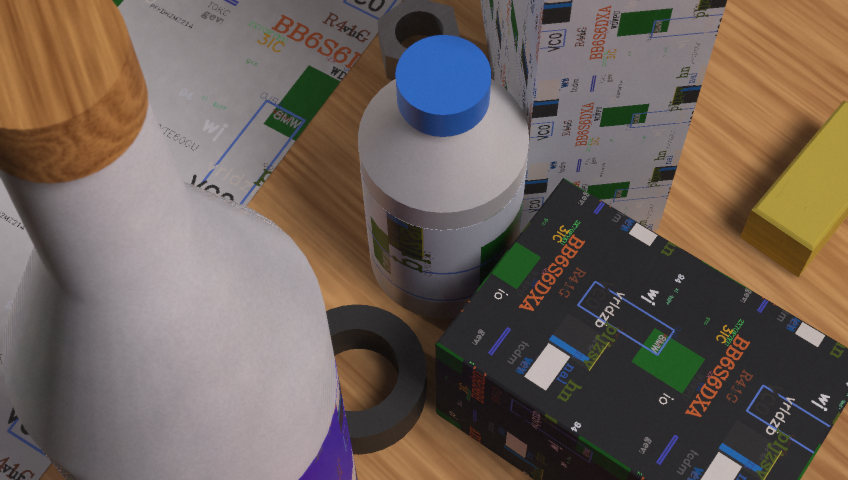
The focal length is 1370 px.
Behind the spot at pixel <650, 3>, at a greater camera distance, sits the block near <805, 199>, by 4.4 in.
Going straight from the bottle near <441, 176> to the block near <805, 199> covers 6.2 in.
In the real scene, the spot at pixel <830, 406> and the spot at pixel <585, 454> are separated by 3.1 in, point to point.
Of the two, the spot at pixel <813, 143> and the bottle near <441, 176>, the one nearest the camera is the bottle near <441, 176>.
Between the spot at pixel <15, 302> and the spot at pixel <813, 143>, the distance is 13.1 in.
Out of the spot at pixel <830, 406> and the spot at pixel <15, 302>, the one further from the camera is the spot at pixel <830, 406>.
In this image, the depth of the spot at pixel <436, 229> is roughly 18.1 in.
